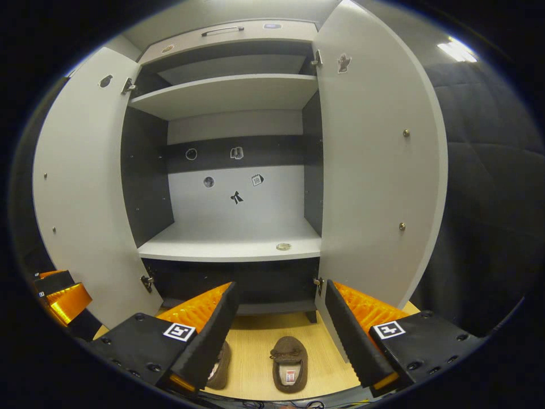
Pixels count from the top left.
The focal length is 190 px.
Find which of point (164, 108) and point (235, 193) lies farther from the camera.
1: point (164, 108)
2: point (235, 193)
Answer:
2
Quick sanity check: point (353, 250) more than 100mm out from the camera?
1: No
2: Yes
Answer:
2
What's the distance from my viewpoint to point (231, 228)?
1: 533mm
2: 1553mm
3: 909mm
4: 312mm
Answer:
1
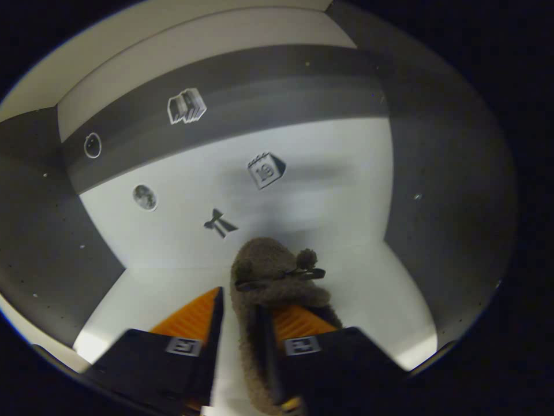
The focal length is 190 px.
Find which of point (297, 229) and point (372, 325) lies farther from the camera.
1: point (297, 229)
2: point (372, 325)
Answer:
1
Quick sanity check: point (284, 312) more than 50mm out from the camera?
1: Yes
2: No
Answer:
1
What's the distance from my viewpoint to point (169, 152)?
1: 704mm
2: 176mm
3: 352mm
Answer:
2
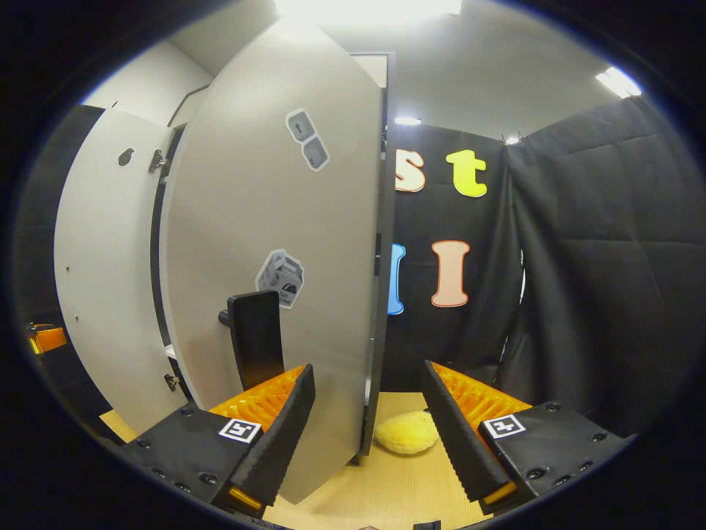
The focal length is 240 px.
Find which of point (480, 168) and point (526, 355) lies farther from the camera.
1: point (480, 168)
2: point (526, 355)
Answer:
1
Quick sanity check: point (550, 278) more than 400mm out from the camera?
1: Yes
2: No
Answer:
1
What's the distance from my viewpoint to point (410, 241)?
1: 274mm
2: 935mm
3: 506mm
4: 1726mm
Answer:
2
